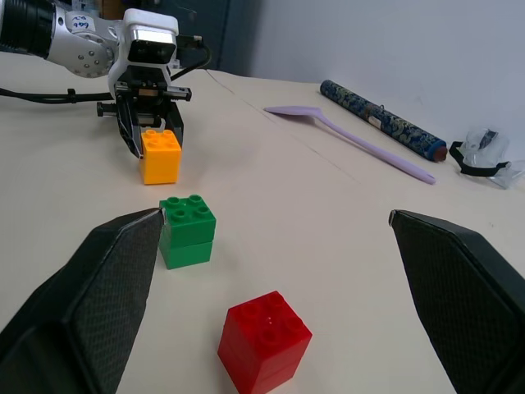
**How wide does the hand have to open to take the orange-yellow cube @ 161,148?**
Around 3.1 cm.

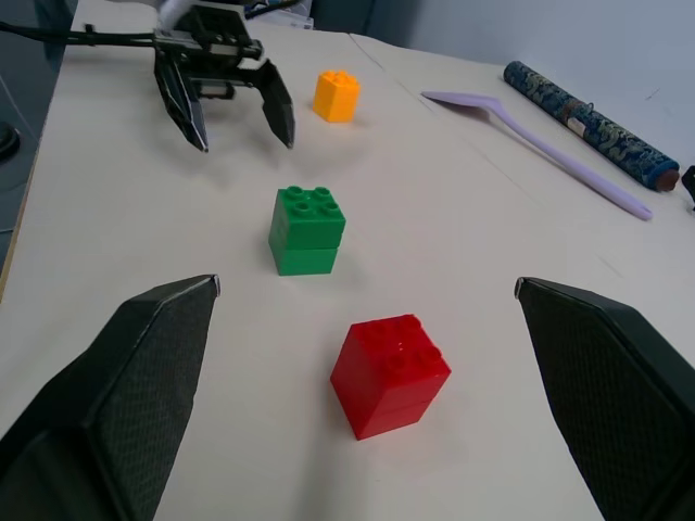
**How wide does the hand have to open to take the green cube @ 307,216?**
Around 4.0 cm.

